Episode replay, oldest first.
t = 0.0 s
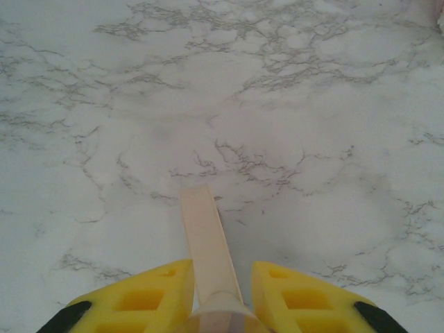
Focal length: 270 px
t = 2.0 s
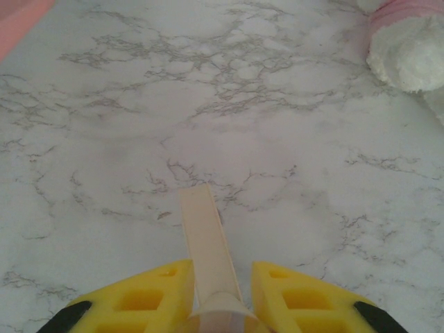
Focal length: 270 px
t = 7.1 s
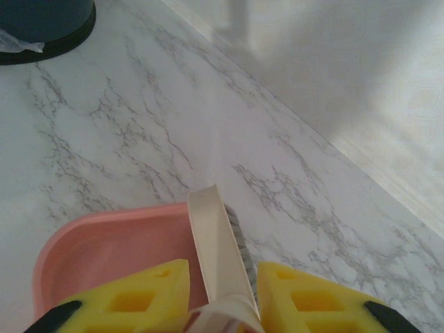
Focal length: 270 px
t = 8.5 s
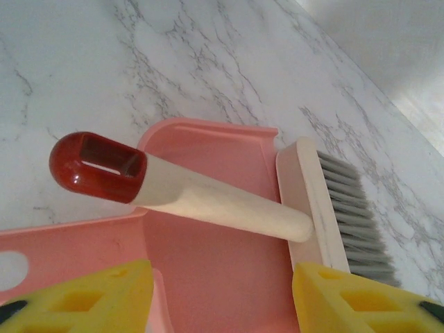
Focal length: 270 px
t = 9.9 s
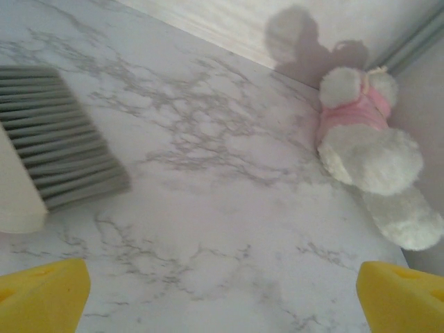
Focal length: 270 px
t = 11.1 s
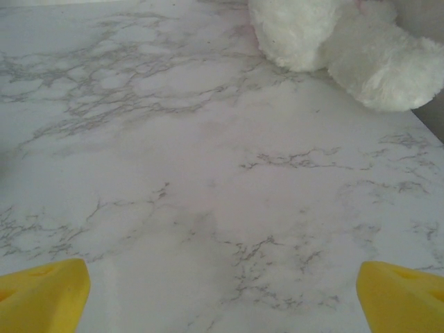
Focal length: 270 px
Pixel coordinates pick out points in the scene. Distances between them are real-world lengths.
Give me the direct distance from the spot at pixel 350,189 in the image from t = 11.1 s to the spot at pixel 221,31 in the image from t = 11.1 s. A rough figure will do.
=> Around 0.27 m.
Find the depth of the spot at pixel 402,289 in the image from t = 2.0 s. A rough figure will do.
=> 0.27 m, roughly.
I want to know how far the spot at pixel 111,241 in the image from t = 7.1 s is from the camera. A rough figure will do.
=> Approximately 0.19 m.
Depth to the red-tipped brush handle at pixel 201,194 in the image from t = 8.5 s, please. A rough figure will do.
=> 0.12 m from the camera.
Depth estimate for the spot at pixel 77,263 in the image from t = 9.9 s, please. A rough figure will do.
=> About 0.09 m from the camera.
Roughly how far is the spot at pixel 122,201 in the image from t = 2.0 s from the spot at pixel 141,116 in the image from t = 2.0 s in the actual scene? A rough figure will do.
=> Around 0.11 m, point to point.
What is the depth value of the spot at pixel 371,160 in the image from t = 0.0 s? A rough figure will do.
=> I'd estimate 0.29 m.
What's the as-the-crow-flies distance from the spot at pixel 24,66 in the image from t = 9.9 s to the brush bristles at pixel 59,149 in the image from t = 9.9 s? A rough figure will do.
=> About 0.10 m, straight-line.
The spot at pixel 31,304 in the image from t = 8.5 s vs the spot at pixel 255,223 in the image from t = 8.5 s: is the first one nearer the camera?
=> yes
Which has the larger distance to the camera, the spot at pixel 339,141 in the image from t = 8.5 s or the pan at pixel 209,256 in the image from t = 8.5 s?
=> The spot at pixel 339,141 in the image from t = 8.5 s lies farther out.
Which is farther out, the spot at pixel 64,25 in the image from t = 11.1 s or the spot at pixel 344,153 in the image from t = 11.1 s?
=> the spot at pixel 64,25 in the image from t = 11.1 s
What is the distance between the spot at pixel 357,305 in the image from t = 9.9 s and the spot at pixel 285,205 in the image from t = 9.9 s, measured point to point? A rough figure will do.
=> The distance is about 0.13 m.
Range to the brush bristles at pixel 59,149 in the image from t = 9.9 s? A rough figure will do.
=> I'd estimate 0.21 m.
